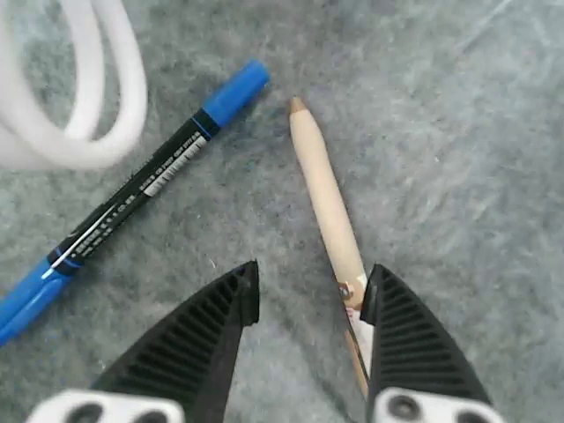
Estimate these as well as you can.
<question>Distance of the point at [520, 156] from the lens (cm)? Leave out the unit.</question>
<answer>15.2</answer>
<question>Find out if the point at [530, 63] is farther than 8 cm from the camera</question>
<answer>yes</answer>
<question>Depth of the point at [173, 86] from the viewer (cm)? Leave out the unit.</question>
<answer>14.9</answer>
<question>What's the z-distance of the point at [486, 231] from the camera (cm)? Leave out the unit.</question>
<answer>15.3</answer>
<question>how far is it the point at [520, 156] to the point at [523, 241]
Use cm. Leave out the unit.</question>
<answer>3.2</answer>
